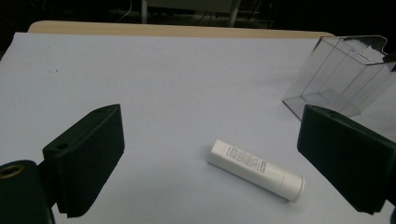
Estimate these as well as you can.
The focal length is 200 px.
What size is the white tube at (256, 170) along its longest edge? Spell it out. Nine centimetres
Does the white tube at (256, 170) stretch wider than 4.7 centimetres? No
Work out whether the organizer at (338, 77) or the white tube at (256, 170) is the more distant one. The organizer
